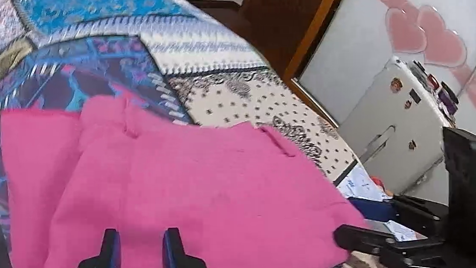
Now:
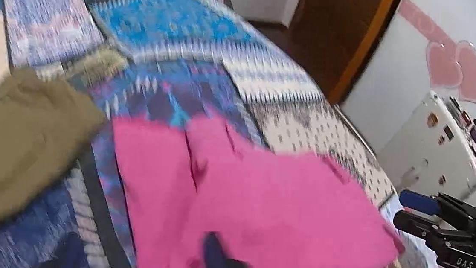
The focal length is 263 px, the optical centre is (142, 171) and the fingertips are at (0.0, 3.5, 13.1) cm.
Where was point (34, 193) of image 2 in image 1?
out of view
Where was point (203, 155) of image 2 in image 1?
[86, 140]
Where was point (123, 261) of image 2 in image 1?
[6, 262]
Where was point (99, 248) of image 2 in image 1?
out of view
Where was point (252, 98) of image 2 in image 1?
[175, 71]
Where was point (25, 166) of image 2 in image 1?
out of view
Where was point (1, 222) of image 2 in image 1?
out of view
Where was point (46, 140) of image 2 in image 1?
out of view
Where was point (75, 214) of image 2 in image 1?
out of view
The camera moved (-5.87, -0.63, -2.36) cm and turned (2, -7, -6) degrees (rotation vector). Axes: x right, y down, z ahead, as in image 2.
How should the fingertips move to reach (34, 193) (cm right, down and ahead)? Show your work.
Same point in image 1: out of view, so can't triangulate
Estimated depth ≈ 21.9 cm
Right of the camera ≈ -9.6 cm
Down from the camera ≈ 1.9 cm
Offset = (right, down, depth) − fingertips = (-9.6, 1.9, 21.9) − (0.0, 3.5, 13.1) = (-9.6, -1.6, 8.8) cm
Between the fingers? no
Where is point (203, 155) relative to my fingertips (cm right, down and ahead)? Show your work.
Same point in image 1: (86, 140)
Lens distortion: small
Without the rotation = (86, 140) rotated by (-2, 7, 6) degrees = (122, 146)
Shift in x = 122 − 203 = -81 px
Pixels from centre = 122 − 142 = -20 px
Depth = (focal length × move right − pixels from centre × move ahead) / shift = (263 × (-5.87) − (-20) × (-2.36)) / (-81) = (-1543.81 − 47.2) / (-81) = -1591.01 / (-81) = 19.6 cm
Right of the camera = (x − centre x) × depth / focal length = (203 − 142) × 19.6 / 263 = 4.5 cm
Down from the camera = (y − centre y) × depth / focal length = (155 − 171) × 19.6 / 263 = -1.2 cm
Offset = (right, down, depth) − fingertips = (4.5, -1.2, 19.6) − (0.0, 3.5, 13.1) = (4.5, -4.7, 6.5) cm
Between the fingers? no
